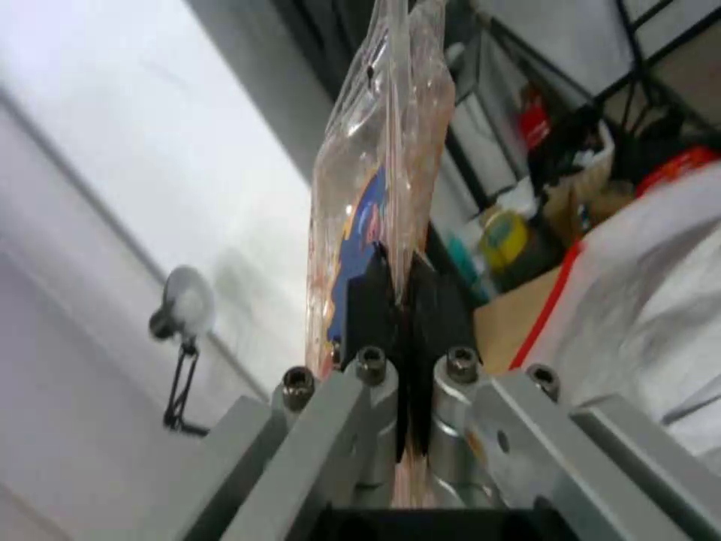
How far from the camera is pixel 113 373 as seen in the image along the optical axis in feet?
3.950

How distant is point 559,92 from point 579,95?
0.204 metres

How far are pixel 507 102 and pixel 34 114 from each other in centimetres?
245.4

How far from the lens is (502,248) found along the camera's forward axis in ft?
3.216

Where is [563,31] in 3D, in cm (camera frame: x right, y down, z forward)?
(142.6, -125.9, 258.2)

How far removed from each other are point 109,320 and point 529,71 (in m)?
2.567

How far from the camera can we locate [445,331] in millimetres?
105

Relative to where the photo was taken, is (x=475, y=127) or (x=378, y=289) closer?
(x=378, y=289)

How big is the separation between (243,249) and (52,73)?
50.7 cm

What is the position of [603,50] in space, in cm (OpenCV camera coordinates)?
(170.1, -115.3, 256.9)

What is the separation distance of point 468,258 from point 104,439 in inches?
46.05

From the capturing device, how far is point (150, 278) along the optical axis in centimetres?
101.5

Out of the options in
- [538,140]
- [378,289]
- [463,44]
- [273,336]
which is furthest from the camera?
[538,140]

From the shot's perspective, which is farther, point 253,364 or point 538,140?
point 538,140

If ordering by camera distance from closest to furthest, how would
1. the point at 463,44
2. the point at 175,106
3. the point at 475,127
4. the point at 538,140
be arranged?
1. the point at 175,106
2. the point at 475,127
3. the point at 463,44
4. the point at 538,140

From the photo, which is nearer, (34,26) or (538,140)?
(34,26)

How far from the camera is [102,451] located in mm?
1096

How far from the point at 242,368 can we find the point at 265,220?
471 millimetres

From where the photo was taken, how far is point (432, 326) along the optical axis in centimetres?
10.6

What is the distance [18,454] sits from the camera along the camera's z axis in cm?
95.4

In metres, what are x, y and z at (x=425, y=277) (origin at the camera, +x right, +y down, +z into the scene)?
(0.021, 0.002, 0.123)

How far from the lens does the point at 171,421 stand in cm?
97.3

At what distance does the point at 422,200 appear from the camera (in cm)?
13.4
